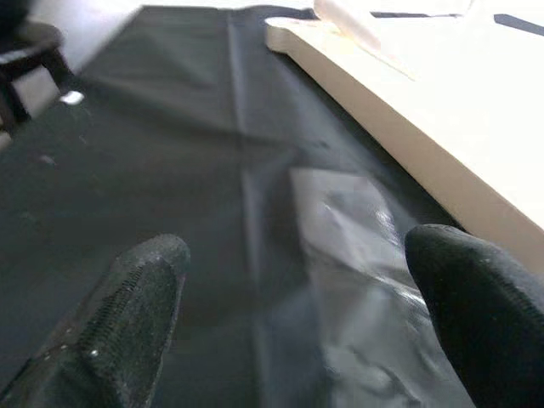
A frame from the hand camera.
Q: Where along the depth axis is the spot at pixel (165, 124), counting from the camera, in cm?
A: 32.2 centimeters
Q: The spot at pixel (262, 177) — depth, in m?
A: 0.270 meters
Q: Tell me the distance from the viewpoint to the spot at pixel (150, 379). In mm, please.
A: 71 millimeters
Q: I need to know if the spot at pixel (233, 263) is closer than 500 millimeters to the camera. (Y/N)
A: Y
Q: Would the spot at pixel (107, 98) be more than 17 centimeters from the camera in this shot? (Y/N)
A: Y
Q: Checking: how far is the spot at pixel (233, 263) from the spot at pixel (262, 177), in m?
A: 0.086 meters
